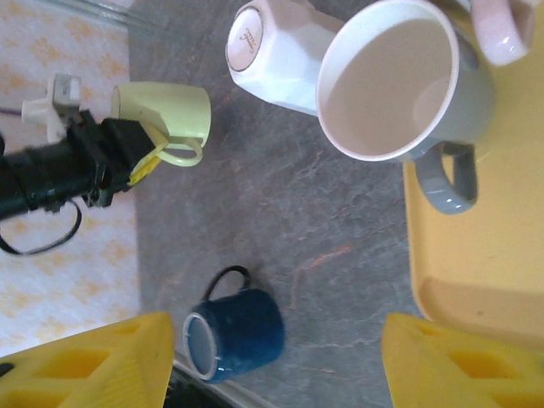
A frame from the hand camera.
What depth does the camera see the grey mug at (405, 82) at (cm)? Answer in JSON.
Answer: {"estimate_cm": 22}
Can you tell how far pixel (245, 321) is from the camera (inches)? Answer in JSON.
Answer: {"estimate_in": 14}
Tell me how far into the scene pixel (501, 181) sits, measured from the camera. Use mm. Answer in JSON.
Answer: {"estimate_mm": 218}
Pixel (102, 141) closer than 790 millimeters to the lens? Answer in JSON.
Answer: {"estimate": true}
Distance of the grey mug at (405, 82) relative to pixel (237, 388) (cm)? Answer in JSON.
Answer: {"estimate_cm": 44}
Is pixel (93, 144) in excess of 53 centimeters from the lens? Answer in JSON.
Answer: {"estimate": false}
